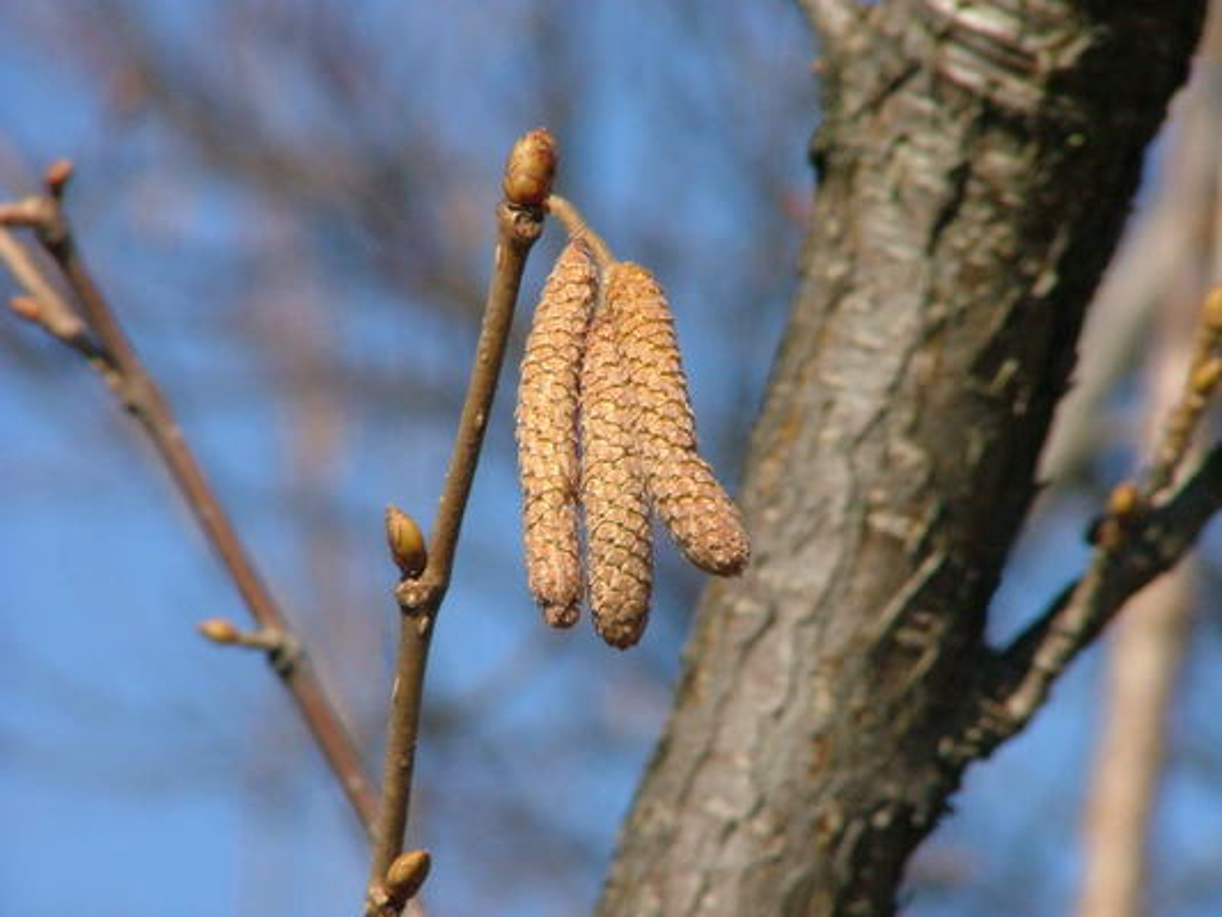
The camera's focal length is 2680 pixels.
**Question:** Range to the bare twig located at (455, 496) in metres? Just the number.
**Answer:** 0.217

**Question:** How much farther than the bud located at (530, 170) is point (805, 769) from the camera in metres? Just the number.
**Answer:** 0.093

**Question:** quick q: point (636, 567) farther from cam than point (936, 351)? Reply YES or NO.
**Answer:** NO

